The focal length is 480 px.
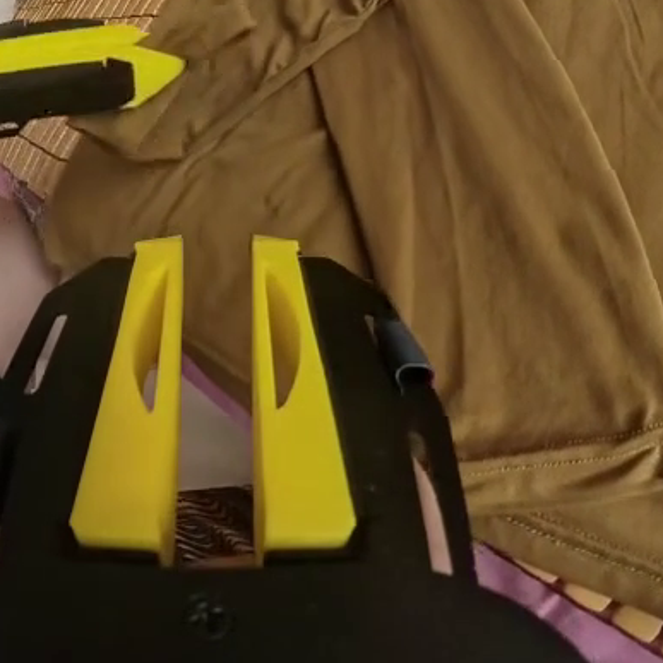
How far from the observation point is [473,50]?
0.223 m

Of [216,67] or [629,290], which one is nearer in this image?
[629,290]

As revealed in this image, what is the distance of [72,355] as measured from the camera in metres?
0.077

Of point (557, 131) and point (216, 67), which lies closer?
point (557, 131)

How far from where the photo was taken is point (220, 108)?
11.63 inches

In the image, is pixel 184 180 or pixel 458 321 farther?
pixel 184 180

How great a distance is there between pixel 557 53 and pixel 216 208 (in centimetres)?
21.1

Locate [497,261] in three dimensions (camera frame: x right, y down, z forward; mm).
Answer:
(71, -27, 202)

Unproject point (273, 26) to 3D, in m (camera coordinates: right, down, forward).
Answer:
(-0.033, -0.212, 0.292)

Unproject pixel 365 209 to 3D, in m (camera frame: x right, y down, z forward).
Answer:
(0.018, -0.058, 0.230)

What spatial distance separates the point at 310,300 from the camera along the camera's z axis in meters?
0.098

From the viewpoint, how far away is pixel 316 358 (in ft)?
0.285

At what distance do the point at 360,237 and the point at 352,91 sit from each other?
0.089 metres

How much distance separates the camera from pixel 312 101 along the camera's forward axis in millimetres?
264

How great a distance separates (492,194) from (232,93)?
0.192 metres

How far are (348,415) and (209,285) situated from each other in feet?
0.677

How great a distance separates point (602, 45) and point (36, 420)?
276 mm

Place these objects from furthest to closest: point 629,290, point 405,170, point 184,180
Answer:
1. point 184,180
2. point 405,170
3. point 629,290

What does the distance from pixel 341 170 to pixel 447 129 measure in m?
0.059

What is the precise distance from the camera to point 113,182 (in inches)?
12.94

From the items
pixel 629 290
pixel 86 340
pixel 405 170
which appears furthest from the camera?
pixel 405 170

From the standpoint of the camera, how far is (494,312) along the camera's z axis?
0.650ft

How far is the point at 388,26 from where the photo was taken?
9.80 inches
